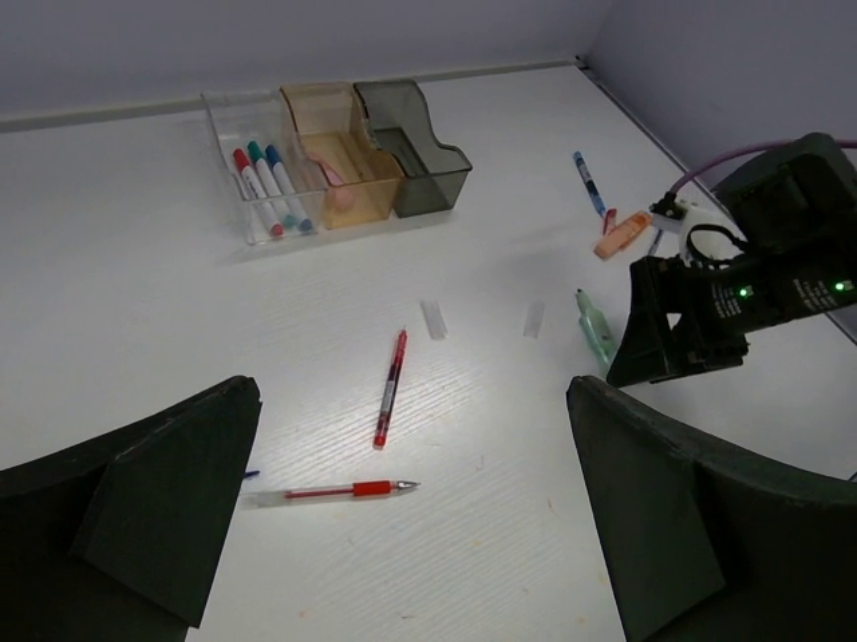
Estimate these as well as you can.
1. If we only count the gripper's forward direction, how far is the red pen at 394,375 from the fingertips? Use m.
0.181 m.
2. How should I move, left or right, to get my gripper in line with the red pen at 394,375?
Left.
